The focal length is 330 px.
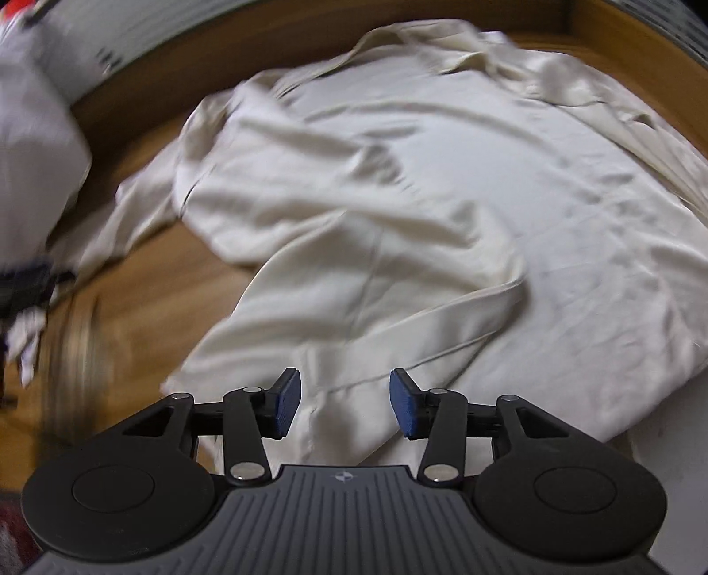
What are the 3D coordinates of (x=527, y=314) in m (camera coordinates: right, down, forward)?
(0.127, 0.013, 0.204)

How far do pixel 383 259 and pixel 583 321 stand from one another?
154 millimetres

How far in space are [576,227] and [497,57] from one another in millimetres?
289

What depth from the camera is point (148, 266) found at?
0.951ft

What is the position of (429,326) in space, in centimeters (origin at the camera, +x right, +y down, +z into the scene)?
(5.3, 1.9, 20.0)

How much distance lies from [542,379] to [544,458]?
0.514ft

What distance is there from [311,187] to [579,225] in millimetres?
239

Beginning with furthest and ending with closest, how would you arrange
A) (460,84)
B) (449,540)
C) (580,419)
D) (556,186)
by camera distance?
(460,84)
(556,186)
(580,419)
(449,540)

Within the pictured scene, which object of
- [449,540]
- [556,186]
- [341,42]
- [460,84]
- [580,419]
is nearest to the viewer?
[449,540]

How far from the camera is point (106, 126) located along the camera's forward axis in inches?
16.45

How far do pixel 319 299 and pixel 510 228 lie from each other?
16.0cm

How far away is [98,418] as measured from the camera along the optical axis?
230mm

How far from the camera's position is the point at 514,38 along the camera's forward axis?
0.388 meters

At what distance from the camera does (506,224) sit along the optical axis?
23.7cm

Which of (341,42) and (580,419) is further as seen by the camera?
(341,42)

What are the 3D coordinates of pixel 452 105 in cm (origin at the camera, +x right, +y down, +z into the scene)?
(12.0, -21.3, 31.0)

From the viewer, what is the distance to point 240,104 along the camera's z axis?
344mm

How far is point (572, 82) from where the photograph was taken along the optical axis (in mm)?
301

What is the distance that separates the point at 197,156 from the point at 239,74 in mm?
209

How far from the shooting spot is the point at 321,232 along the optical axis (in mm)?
219

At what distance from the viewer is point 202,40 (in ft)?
1.198

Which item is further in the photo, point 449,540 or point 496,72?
point 496,72
